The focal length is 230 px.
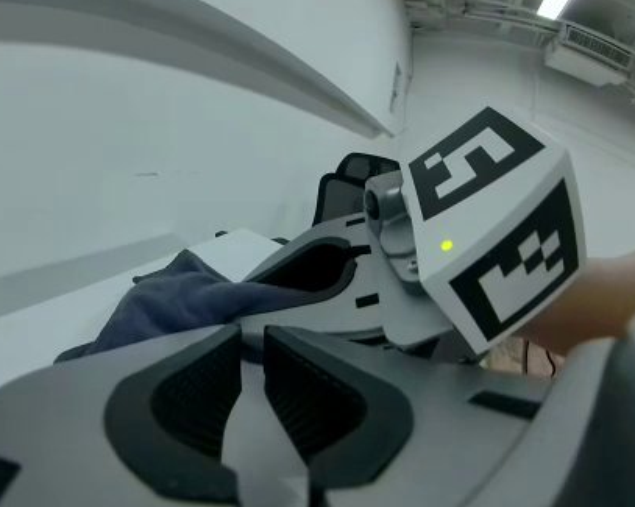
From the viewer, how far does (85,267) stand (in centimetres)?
43.5

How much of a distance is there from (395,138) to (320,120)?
6.946ft

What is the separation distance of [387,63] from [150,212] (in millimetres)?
2246

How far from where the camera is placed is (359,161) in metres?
1.186

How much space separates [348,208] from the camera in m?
1.268

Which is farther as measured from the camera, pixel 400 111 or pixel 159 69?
pixel 400 111

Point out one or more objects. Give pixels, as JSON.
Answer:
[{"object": "cloth", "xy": [164, 303]}]

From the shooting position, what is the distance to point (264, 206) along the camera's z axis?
1160mm

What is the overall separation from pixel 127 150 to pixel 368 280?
68.8cm

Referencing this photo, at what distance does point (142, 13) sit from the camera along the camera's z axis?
0.967ft

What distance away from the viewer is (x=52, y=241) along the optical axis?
1.177 ft

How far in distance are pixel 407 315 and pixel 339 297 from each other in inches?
1.41

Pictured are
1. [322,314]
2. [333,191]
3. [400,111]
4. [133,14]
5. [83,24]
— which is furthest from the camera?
[400,111]

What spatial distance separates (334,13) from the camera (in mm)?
800

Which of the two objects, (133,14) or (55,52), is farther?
(133,14)

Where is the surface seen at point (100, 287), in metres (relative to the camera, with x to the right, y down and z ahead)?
(-0.191, 0.040, 0.156)

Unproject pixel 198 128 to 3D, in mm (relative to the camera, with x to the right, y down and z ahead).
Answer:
(-376, -413, 634)

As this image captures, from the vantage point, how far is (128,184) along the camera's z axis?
504 millimetres
